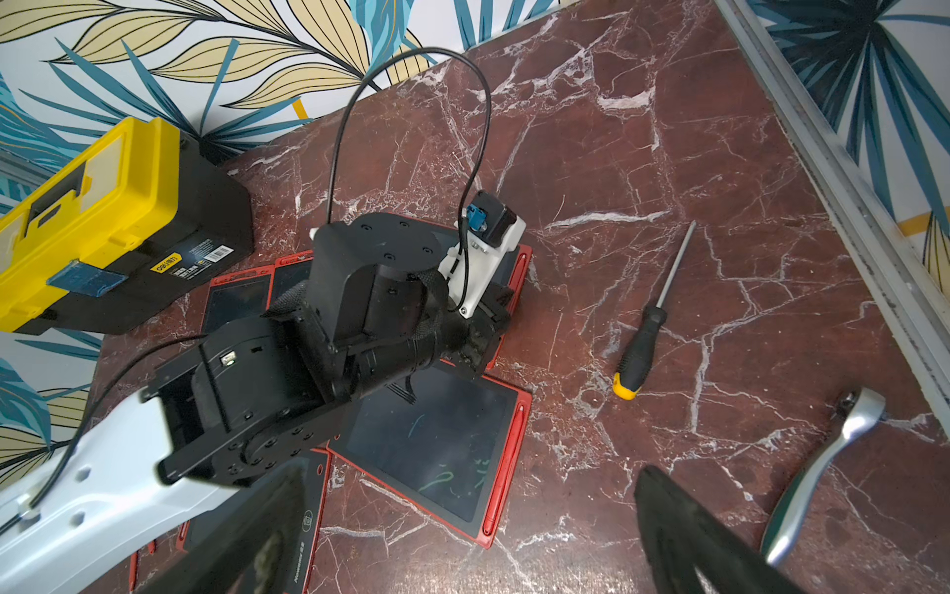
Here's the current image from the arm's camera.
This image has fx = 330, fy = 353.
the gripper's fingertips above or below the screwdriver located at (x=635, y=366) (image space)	below
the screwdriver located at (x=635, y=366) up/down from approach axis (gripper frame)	10.5 cm down
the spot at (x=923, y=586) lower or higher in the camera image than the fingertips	lower
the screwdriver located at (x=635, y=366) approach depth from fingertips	18.4 cm
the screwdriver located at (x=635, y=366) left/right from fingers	15.2 cm to the right
